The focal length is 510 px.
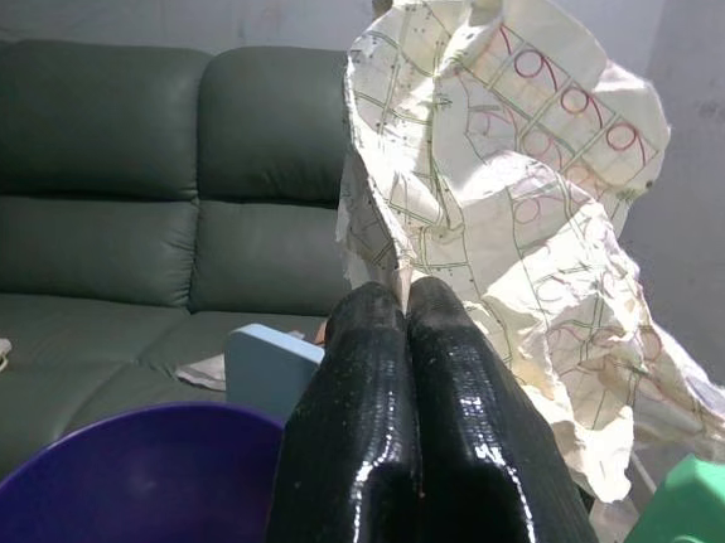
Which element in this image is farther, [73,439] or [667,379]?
[73,439]

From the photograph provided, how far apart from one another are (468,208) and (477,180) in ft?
0.035

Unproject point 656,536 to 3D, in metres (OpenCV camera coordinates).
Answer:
(0.315, 0.284, 0.553)

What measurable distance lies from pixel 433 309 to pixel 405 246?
0.030m

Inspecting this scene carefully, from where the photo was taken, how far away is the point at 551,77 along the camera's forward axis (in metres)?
0.154

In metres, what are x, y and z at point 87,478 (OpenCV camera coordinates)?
(-0.260, 0.196, 0.477)

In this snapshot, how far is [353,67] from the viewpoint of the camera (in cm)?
13.9

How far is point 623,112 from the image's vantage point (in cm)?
15.6

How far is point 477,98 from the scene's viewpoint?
15.5 centimetres

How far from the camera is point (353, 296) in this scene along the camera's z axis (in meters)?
0.089

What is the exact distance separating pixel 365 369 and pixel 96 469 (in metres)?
0.521

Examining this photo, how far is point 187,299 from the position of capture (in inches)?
44.57

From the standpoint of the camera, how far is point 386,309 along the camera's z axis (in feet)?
0.265

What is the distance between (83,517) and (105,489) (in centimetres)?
2.8

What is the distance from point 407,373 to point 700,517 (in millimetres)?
591

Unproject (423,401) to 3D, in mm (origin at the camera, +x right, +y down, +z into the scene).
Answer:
(8, 17, 66)

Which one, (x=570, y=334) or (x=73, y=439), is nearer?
(x=570, y=334)

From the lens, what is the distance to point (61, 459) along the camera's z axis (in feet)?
1.494

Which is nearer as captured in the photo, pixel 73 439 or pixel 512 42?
pixel 512 42

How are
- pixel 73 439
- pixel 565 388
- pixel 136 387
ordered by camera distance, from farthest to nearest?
1. pixel 136 387
2. pixel 73 439
3. pixel 565 388

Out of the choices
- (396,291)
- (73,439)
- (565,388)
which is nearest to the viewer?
(396,291)

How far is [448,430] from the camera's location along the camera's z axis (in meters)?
0.061

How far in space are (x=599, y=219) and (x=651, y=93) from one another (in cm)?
3.9
